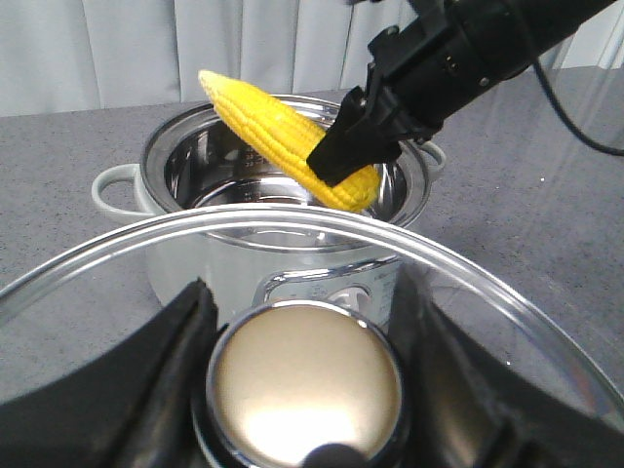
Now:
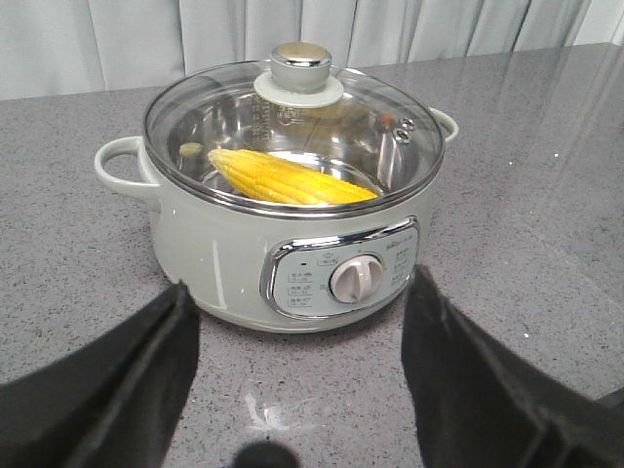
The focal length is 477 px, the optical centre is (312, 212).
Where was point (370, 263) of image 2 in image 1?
[358, 295]
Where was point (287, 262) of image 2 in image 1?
[278, 293]
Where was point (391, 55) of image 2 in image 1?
hidden
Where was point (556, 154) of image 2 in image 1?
[542, 178]
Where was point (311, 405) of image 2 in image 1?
hidden
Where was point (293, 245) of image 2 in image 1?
[284, 276]
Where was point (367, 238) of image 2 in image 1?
[355, 270]
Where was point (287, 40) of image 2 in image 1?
[281, 61]
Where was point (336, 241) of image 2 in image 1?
[326, 273]
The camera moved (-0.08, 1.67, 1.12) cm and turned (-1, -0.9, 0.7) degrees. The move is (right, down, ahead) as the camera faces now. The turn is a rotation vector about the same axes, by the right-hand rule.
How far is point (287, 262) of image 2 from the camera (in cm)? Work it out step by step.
Same point in image 1: (278, 293)
Lens distortion: small
Without the rotation = (278, 293) rotated by (1, 0.9, -0.7) degrees = (287, 285)
Shift in y = 285 - 262 = 23 px
Pixels from centre = 285 - 212 = 73 px
Depth = (focal length · move down - pixels from centre · move ahead) / shift = (477 · 1.67 - 73 · 1.12) / 23 = (796.59 - 81.76) / 23 = 714.83 / 23 = 31.1 cm
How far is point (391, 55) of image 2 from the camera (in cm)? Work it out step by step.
Same point in image 1: hidden, so can't triangulate
Depth by eye ≈ 87.2 cm
